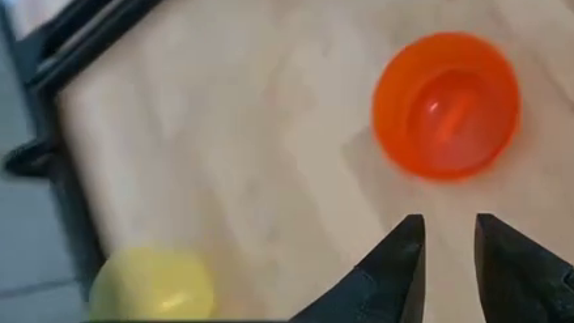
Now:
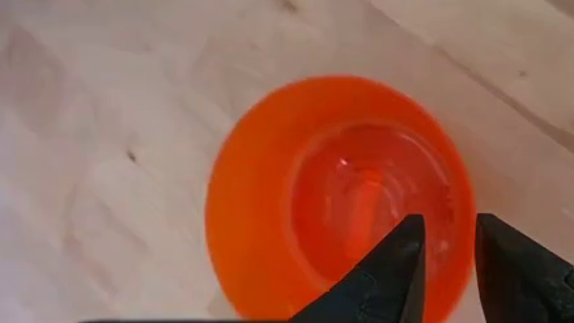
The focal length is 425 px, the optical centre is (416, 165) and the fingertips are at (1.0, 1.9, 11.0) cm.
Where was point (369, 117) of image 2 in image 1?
[472, 63]
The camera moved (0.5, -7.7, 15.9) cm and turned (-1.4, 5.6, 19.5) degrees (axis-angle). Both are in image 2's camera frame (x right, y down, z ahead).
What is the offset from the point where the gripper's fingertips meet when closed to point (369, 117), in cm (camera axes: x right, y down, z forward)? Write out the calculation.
Match in image 1: (472, 63)
Lens distortion: small
Corrected for the turn = (472, 63) rotated by (1.4, -5.6, -19.5) degrees = (392, 47)
Disparity in y = 47 - 117 = -70 px
Pixels from centre = 47 - 165 = -118 px
Depth = (focal length * move down - pixels from centre * move ahead) / disparity = (425 * (-7.7) - (-118) * 15.9) / (-70) = (-3272.5 - (-1876.2)) / (-70) = -1396.3 / (-70) = 19.9 cm
Right of the camera = (x - centre x) * depth / focal length = (369 - 416) * 19.9 / 425 = -2.2 cm
Down from the camera = (y - centre y) * depth / focal length = (117 - 165) * 19.9 / 425 = -2.2 cm
Offset = (right, down, depth) - fingertips = (-2.2, -2.2, 19.9) - (1.0, 1.9, 11.0) = (-3.2, -4.1, 8.9) cm
If I closed now, would that point be between the fingertips? no
